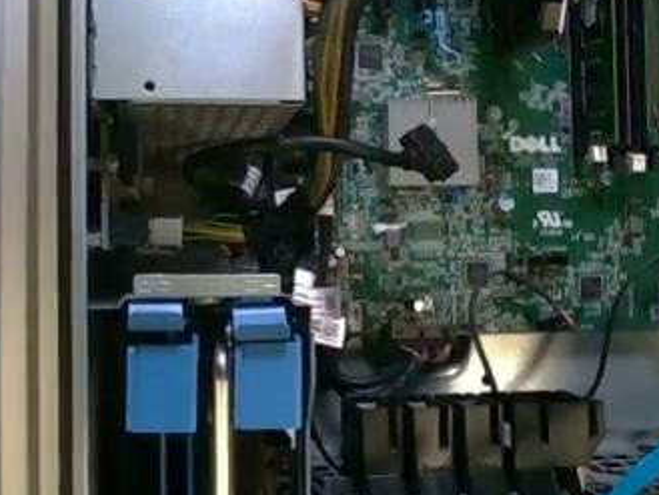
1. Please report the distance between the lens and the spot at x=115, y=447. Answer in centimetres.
25.9cm
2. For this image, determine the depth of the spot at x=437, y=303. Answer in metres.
0.397m
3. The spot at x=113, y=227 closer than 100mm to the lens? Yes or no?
no
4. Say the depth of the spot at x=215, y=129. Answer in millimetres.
271mm
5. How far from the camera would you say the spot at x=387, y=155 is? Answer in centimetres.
30.1cm
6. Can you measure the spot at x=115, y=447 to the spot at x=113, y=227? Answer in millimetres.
75mm
